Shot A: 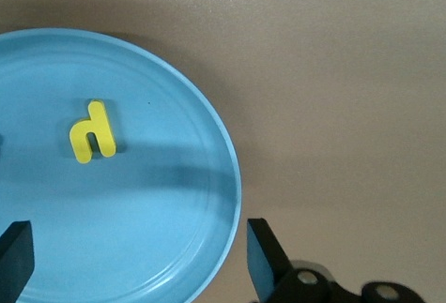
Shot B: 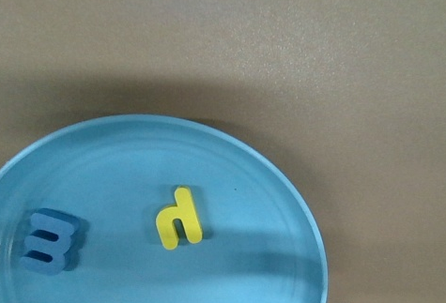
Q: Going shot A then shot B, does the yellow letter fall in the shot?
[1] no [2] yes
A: [2]
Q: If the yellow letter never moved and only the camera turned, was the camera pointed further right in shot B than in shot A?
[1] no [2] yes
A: [1]
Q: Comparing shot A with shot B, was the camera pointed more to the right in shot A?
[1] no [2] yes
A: [2]
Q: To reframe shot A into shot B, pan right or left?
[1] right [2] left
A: [2]
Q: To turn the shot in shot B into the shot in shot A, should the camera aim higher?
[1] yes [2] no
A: [2]
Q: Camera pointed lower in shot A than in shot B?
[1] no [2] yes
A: [2]
